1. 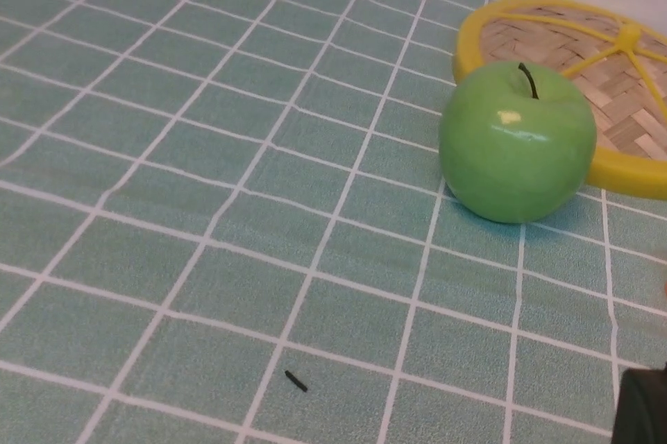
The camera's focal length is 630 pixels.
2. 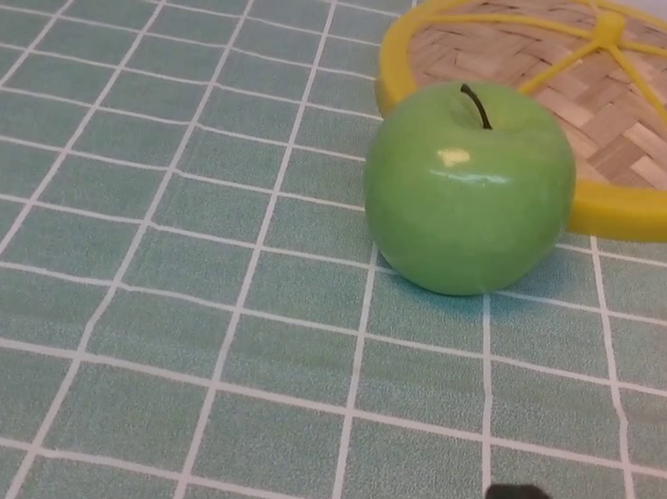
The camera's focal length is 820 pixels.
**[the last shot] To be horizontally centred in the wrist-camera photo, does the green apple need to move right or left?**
Left.

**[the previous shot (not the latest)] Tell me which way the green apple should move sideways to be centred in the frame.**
Left.

